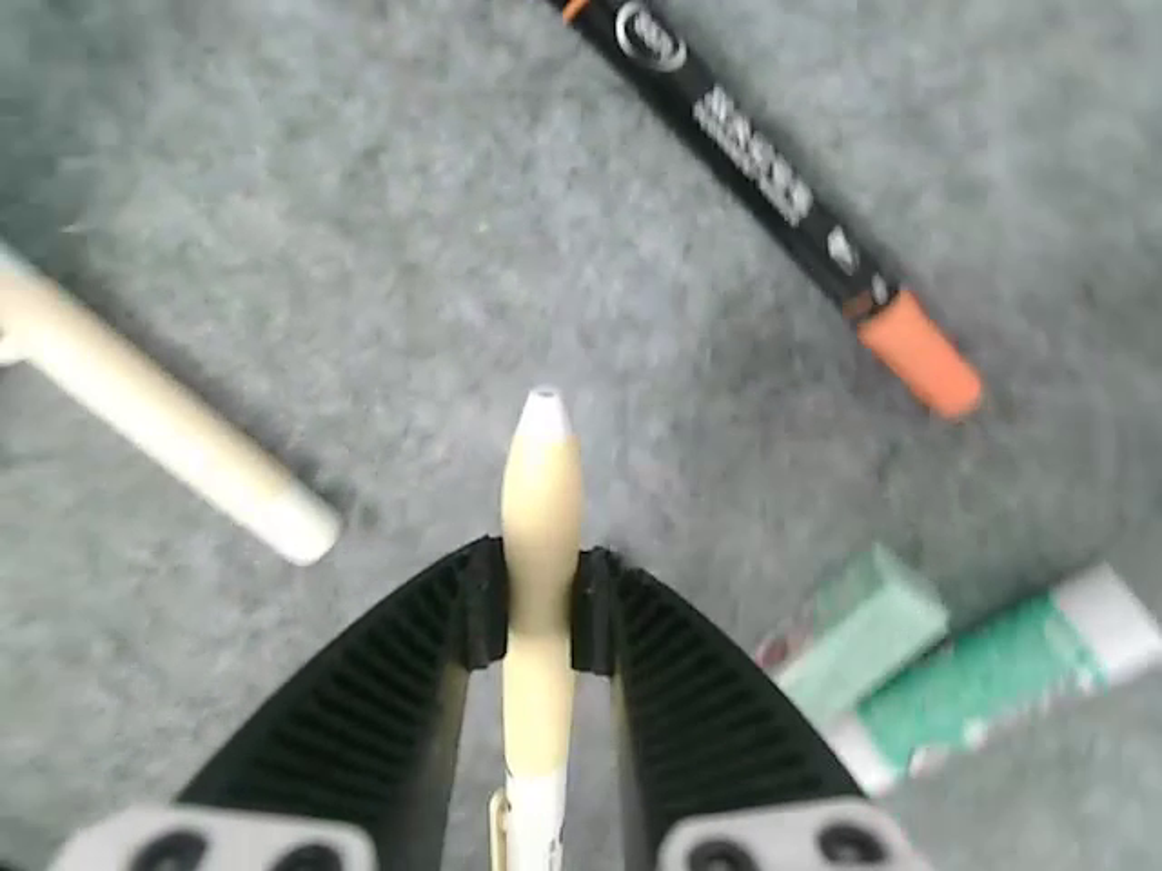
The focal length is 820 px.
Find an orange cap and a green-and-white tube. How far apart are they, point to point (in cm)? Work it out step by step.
Orange cap: at (923, 356), depth ≈ 14.6 cm
Green-and-white tube: at (990, 663), depth ≈ 17.0 cm
Gap in the image plane ≈ 6.6 cm
Depth gap = 17.0 − 14.6 = 2.4 cm
Total distance = √(gap in the image plane² + depth gap²) = √(6.6² + 2.4²) = 7.0 cm
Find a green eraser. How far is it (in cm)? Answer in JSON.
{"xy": [854, 636], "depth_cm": 16.8}
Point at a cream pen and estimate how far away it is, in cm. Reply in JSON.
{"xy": [540, 508], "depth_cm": 11.7}
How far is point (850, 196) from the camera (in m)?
0.144
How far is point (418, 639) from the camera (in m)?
0.106
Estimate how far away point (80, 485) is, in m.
0.169
